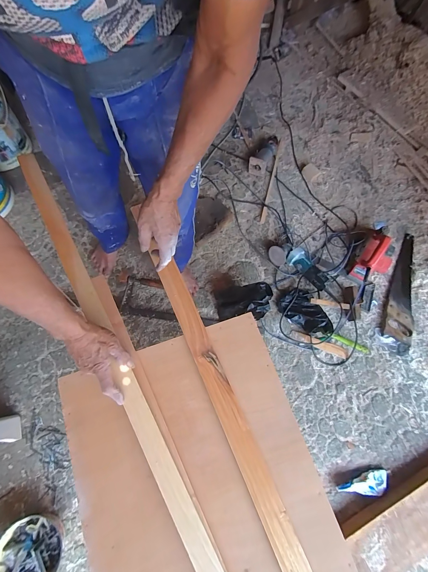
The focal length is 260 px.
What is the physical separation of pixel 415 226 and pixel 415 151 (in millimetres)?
367

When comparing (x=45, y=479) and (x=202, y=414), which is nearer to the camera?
(x=202, y=414)

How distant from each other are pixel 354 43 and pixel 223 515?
6.926 feet

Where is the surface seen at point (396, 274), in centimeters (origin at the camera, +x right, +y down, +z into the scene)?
(80.0, -4.9, 113.5)

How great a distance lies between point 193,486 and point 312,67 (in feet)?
6.61

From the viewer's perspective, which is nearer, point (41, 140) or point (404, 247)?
point (41, 140)

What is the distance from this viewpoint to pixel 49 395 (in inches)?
36.81

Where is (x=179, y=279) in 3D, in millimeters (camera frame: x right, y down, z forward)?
(-77, -14, 585)

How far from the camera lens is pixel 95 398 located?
1.705 feet

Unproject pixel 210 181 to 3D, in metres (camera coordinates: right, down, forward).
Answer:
(-0.015, -0.489, 1.219)

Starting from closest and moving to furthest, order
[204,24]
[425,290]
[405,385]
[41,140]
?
1. [204,24]
2. [41,140]
3. [405,385]
4. [425,290]

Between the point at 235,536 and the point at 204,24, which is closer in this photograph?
the point at 204,24

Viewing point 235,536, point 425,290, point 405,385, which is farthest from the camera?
point 425,290

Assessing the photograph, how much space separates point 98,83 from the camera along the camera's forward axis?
368 millimetres

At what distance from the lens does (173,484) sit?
45.2 cm

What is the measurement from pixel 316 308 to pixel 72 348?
0.89 metres

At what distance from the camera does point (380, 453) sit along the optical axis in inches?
36.67

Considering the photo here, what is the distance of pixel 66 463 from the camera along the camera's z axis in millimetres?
864

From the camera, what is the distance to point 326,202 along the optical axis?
1232mm

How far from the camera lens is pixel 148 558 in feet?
1.44

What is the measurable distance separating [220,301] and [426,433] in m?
0.90

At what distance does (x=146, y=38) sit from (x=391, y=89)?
1524 mm

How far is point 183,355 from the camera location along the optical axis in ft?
1.81
